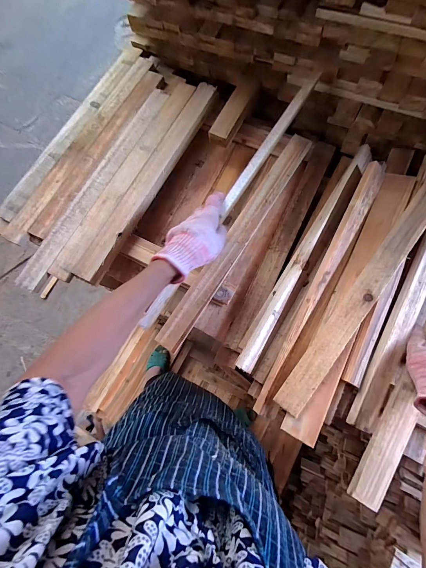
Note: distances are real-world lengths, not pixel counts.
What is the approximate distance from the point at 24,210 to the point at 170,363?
949 mm

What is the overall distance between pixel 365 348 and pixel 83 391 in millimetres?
426

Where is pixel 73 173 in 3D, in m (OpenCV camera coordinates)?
(-0.276, -0.219, 0.525)

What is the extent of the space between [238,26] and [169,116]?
0.638ft

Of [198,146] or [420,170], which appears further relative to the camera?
[198,146]

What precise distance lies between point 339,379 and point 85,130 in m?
0.676

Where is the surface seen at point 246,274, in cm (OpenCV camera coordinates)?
(6.7, -2.0, 52.5)

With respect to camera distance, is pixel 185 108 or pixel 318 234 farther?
pixel 185 108

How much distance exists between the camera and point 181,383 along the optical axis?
0.773 meters

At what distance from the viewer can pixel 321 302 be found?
1.531 ft

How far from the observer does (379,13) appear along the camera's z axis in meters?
0.394

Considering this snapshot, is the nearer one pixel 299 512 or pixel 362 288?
pixel 362 288

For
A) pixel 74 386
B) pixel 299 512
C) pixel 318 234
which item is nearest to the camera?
pixel 74 386

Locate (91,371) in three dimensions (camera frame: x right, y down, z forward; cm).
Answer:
(-15.5, 11.2, 33.8)

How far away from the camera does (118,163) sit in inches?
20.85

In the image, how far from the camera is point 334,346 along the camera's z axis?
1.374 feet

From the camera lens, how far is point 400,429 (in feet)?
1.385

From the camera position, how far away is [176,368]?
128.4 centimetres

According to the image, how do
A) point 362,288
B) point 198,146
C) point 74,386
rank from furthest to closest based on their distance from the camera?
1. point 198,146
2. point 362,288
3. point 74,386

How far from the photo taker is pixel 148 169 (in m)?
0.523

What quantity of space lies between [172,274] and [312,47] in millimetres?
475

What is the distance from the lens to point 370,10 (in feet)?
1.306

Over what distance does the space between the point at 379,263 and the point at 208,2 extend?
0.559 m
